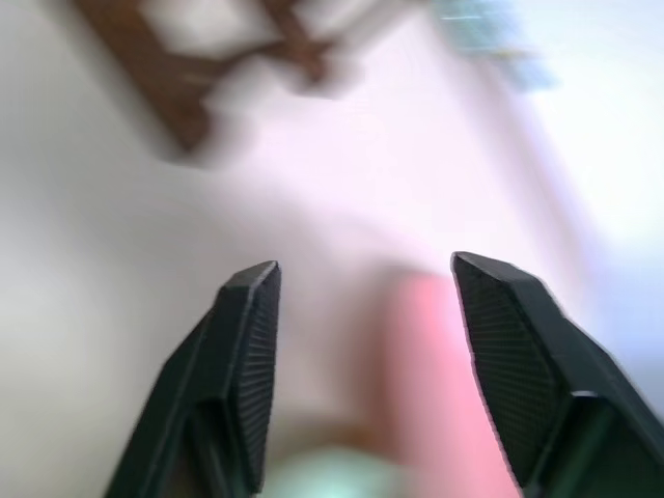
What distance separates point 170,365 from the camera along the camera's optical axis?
66 mm

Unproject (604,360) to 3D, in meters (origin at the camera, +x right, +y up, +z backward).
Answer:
(0.043, -0.017, -0.062)

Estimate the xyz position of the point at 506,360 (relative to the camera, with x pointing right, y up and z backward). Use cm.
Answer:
(3.2, -2.0, -7.3)

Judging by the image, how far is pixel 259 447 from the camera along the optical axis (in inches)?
2.87

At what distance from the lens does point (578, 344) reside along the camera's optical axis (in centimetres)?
6.3

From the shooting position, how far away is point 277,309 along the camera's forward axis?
98 mm

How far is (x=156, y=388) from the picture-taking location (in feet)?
0.21

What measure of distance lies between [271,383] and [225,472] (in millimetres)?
21

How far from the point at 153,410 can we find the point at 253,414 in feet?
0.06

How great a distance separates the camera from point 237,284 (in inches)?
3.09

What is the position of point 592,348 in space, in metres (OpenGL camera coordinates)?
(0.042, -0.016, -0.064)

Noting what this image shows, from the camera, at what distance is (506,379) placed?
0.240 ft

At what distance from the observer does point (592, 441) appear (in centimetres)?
5.9

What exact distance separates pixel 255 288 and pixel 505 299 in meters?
0.05

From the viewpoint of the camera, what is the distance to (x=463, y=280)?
0.316 feet
